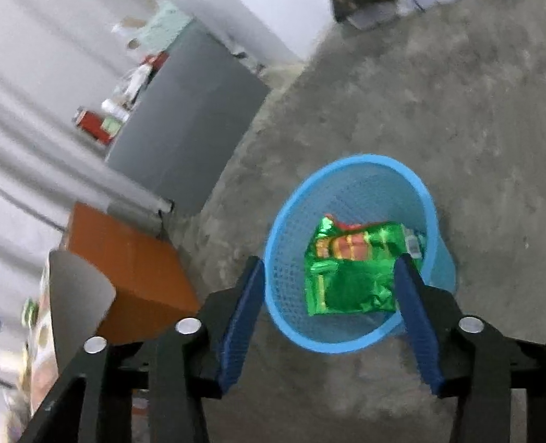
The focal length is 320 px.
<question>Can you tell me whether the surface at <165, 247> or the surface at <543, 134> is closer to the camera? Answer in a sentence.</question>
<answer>Between the surface at <165, 247> and the surface at <543, 134>, the lens is nearest to the surface at <543, 134>.</answer>
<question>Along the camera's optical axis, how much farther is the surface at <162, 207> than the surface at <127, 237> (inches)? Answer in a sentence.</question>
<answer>The difference in camera distance, the surface at <162, 207> minus the surface at <127, 237>, is 13.8 inches.</answer>
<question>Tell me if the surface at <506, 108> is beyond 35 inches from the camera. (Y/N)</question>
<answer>N</answer>
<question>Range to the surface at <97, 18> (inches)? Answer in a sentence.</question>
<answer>In camera coordinates, the surface at <97, 18> has a depth of 39.4 inches.</answer>
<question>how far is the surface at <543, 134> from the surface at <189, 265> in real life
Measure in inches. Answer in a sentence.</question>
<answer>The surface at <189, 265> and the surface at <543, 134> sit about 43.0 inches from each other.</answer>
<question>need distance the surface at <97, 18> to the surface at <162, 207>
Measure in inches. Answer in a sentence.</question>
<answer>The real-world distance between the surface at <97, 18> and the surface at <162, 207> is approximately 34.3 inches.</answer>
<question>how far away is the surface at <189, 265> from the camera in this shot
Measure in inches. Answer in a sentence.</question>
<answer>The camera is separated from the surface at <189, 265> by 44.2 inches.</answer>
